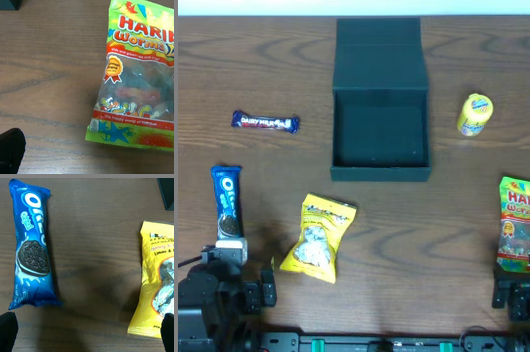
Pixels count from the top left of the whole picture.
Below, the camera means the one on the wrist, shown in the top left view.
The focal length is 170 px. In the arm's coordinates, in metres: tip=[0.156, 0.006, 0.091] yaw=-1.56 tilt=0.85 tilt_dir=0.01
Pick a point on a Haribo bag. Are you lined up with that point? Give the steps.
Haribo bag: at (152, 74)
Where the gripper would land, going straight down: (103, 147)
Offset right in the picture: about 0.054 m
Offset up in the picture: about 0.075 m
Picture right, in the arm's axes = (cos(yaw), sin(yaw)) = (cos(-1.56), sin(-1.56)) = (0.011, -1.000)
Picture up, in the arm's axes = (-sin(yaw), cos(yaw)) = (1.000, 0.011)
Move = offset right * picture right + offset up * picture up = 0.054 * (0.011, -1.000) + 0.075 * (1.000, 0.011) = (0.076, -0.053) m
Target = tip + move = (0.156, 0.006) + (0.076, -0.053) = (0.232, -0.047) m
Distance to move = sqrt(0.076^2 + (-0.053)^2) = 0.093 m
Lined up (within 0.02 m)? 0.093 >= 0.02, so no
